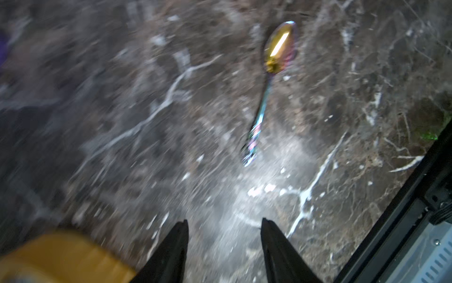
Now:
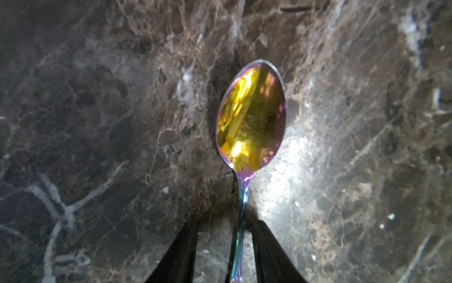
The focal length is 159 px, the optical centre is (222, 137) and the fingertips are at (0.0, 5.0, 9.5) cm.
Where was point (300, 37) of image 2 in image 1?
[303, 25]
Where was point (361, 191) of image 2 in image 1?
[319, 100]
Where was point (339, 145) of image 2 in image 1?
[312, 75]
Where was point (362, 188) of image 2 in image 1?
[319, 98]
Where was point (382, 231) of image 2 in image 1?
[326, 123]
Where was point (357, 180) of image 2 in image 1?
[318, 93]
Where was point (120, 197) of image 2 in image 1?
[214, 70]
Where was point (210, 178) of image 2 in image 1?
[255, 73]
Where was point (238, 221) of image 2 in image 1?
[263, 98]
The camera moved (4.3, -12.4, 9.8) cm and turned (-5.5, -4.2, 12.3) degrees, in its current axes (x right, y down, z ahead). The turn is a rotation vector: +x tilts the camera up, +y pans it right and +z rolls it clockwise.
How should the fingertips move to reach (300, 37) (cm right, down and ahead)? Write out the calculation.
Same point in image 1: (303, 25)
Lens distortion: small, but non-square pixels can throw off triangulation
Estimated depth ≈ 8.1 cm
Right of the camera ≈ 4.0 cm
Down from the camera ≈ -4.8 cm
Offset = (right, down, depth) - fingertips = (4.0, -4.8, 8.1) - (0.0, 5.0, 9.5) = (4.0, -9.8, -1.4) cm
Between the fingers? no
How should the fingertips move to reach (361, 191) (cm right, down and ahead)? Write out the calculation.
Same point in image 1: (319, 100)
Lens distortion: small
With the camera's turn undone = (319, 100) rotated by (5.5, 4.2, -12.3) degrees = (327, 58)
Shift in y = 58 - 191 = -133 px
Pixels from centre = 58 - 137 = -79 px
Depth = (focal length · move down - pixels from centre · move ahead) / shift = (159 · (-12.4) - (-79) · 9.8) / (-133) = (-1971.6 - (-774.2)) / (-133) = -1197.4 / (-133) = 9.0 cm
Right of the camera ≈ 8.0 cm
Down from the camera ≈ 2.9 cm
Offset = (right, down, depth) - fingertips = (8.0, 2.9, 9.0) - (0.0, 5.0, 9.5) = (8.0, -2.1, -0.5) cm
Between the fingers? no
